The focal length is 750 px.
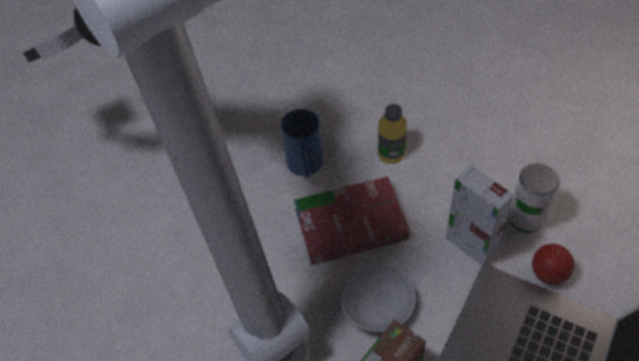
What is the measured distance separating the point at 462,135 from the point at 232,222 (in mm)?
658

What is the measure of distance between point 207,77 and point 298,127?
27.0cm

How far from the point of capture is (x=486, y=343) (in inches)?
44.76

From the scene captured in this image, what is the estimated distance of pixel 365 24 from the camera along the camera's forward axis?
1.573m

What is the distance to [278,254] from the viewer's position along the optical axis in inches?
49.71

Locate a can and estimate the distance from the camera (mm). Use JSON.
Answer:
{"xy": [533, 197], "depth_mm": 1170}

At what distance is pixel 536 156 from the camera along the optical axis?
135.3 cm

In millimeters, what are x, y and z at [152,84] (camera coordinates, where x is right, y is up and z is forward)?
(-154, 89, 707)

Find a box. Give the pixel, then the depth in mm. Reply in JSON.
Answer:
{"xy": [478, 214], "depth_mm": 1133}

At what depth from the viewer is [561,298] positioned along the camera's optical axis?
1173 millimetres

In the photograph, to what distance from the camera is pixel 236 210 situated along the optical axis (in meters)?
0.852

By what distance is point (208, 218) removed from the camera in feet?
2.777

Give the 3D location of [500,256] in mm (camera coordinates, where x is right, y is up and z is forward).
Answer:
(304, -129, 1236)

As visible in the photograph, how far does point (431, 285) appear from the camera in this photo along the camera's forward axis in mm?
1212

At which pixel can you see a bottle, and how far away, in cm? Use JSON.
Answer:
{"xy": [391, 135], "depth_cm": 129.1}
